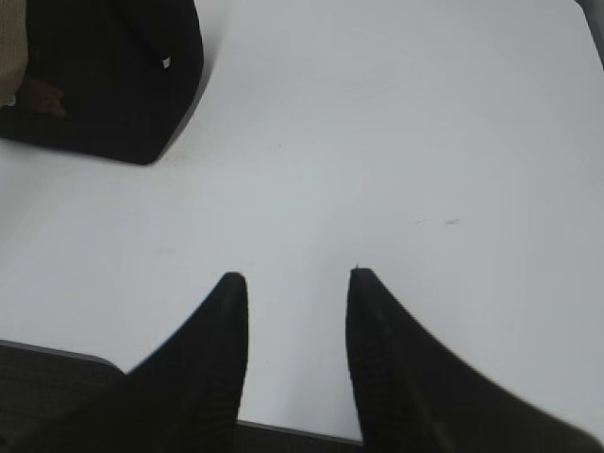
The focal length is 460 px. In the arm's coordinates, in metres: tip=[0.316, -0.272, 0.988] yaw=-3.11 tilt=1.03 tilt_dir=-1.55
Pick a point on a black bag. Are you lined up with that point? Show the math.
Black bag: pixel (114, 76)
Where the gripper would land if it went straight down: (290, 439)
Offset right in the image: about -0.145 m
Offset up in the image: about 0.262 m
Image right, in the arm's axes = (cos(yaw), sin(yaw)) = (cos(-3.11), sin(-3.11)) = (-1.000, -0.032)
Image up, in the arm's axes = (-sin(yaw), cos(yaw)) = (0.032, -1.000)
Move = offset right * image right + offset up * image up = -0.145 * (-1.000, -0.032) + 0.262 * (0.032, -1.000) = (0.153, -0.257) m
Target = tip + move = (0.316, -0.272) + (0.153, -0.257) = (0.469, -0.529) m
Length of the move = sqrt(0.153^2 + (-0.257)^2) = 0.299 m
Lined up (within 0.02 m)? 0.299 >= 0.02, so no
